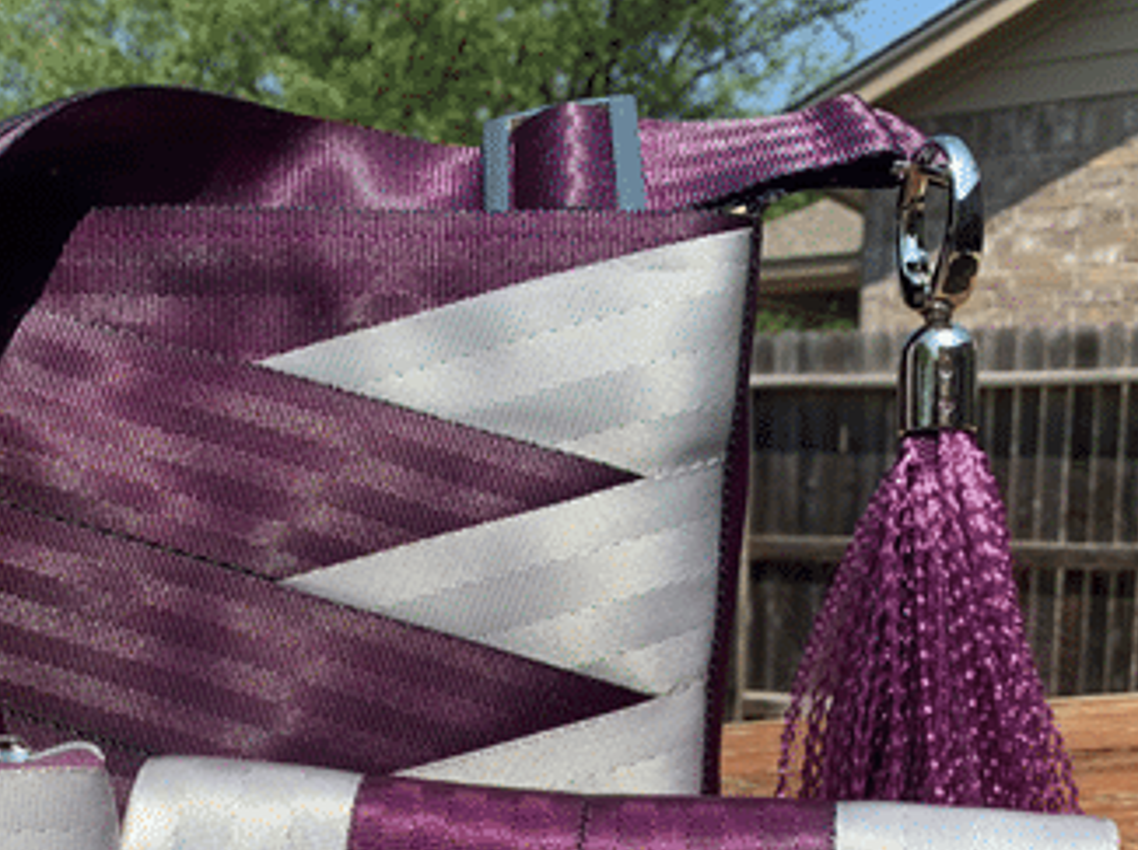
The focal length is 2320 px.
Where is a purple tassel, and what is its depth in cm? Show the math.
Pixel: (929, 578)
Endpoints: (922, 802), (943, 138)
Size in pixels = √((943 - 922)² + (802 - 138)²) = 664 px
Actual size ≈ 15.8 cm
Depth = focal length · actual size / size in pixels = 2320 · 15.8 / 664 = 55.2 cm
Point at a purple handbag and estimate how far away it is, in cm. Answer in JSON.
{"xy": [260, 421], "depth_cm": 54.6}
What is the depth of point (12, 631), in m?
0.56
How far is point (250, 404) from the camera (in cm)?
54.6
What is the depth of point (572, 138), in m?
0.58
